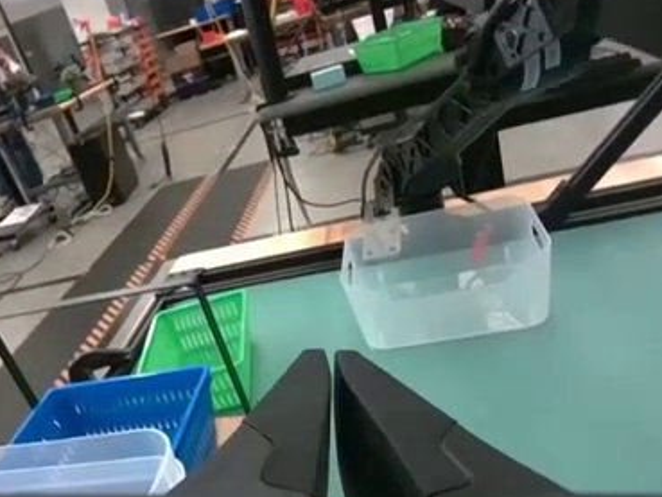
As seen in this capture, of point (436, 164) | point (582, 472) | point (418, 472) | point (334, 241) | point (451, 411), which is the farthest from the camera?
point (334, 241)

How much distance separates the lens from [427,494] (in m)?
0.058

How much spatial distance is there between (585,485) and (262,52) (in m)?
0.921

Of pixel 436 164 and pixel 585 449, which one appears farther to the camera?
pixel 436 164

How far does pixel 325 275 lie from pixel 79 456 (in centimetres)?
46.0

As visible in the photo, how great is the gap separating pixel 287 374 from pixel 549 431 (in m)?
0.416

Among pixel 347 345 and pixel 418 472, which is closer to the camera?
pixel 418 472

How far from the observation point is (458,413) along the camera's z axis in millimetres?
492

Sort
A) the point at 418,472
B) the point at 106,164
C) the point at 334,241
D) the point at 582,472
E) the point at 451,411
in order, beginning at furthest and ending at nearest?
the point at 106,164, the point at 334,241, the point at 451,411, the point at 582,472, the point at 418,472

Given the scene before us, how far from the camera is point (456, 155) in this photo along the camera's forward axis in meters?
0.589

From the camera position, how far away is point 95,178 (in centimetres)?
428.2

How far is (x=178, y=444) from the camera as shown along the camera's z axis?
372 millimetres

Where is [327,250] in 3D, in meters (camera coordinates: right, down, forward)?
(-0.007, 0.003, 0.801)

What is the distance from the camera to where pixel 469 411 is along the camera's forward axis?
1.611ft

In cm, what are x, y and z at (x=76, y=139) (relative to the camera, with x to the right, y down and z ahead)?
(-189.9, -81.5, 419.4)

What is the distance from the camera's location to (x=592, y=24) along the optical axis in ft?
1.172

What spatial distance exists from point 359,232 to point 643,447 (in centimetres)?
38.0

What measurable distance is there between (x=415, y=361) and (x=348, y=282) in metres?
0.100

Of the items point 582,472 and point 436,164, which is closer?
point 582,472

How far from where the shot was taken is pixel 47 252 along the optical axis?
3.812 metres

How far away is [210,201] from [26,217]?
146.6cm

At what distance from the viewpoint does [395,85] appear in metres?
1.066

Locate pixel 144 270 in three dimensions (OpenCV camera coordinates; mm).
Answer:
(-1026, 118, 3104)
